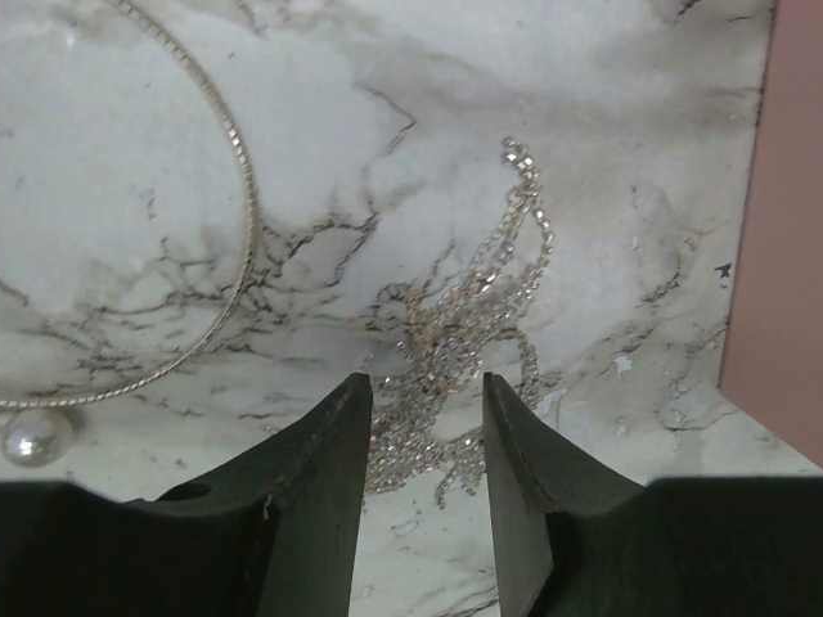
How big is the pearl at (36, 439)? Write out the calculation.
Real size ≈ 1.5 cm
Endpoints: (36, 409), (36, 467)
Size in pixels = 467 - 409 = 58 px
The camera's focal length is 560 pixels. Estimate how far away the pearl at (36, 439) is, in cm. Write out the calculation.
Depth = focal length · real size / size in pixels = 560 · 1.5 / 58 = 14.5 cm
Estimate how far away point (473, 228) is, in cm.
16.0
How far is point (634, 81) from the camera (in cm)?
15.6
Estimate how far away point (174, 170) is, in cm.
13.5
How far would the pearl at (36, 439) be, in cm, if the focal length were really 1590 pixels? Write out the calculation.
Depth = focal length · real size / size in pixels = 1590 · 1.5 / 58 = 41.1 cm
